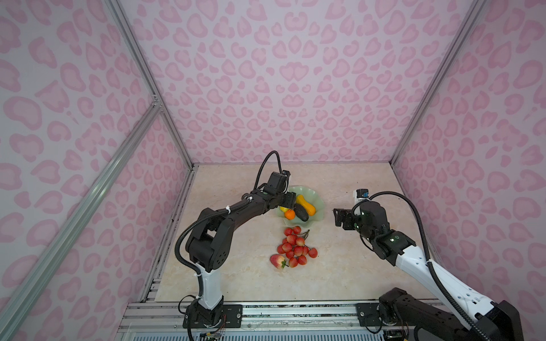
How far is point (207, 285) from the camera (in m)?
0.568
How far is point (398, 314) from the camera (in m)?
0.622
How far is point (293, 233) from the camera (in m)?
0.918
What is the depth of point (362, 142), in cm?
116.8
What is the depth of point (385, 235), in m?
0.597
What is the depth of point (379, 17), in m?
0.759
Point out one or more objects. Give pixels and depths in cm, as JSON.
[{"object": "red fake strawberry", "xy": [279, 261], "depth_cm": 83.4}, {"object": "aluminium base rail", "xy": [275, 318], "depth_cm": 75.5}, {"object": "diagonal aluminium frame bar", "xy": [126, 145], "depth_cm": 74.7}, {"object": "red fake grape bunch", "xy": [293, 246], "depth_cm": 86.7}]
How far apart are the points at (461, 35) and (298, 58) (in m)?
0.584
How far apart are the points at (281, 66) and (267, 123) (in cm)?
27.9
